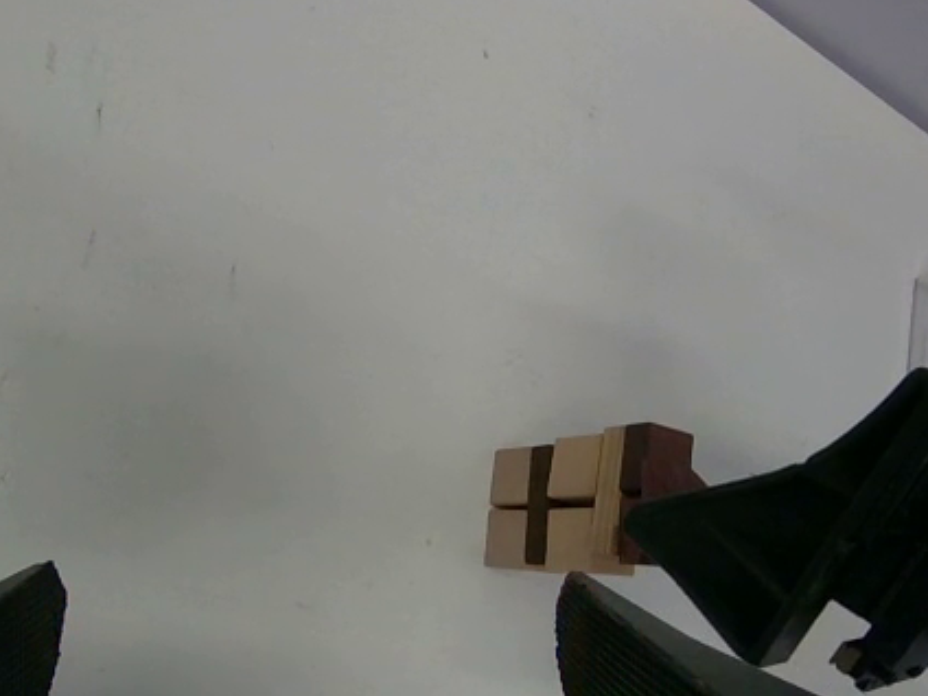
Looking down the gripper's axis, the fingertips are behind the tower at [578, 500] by 169 millimeters.
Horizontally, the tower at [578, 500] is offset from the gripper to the right.
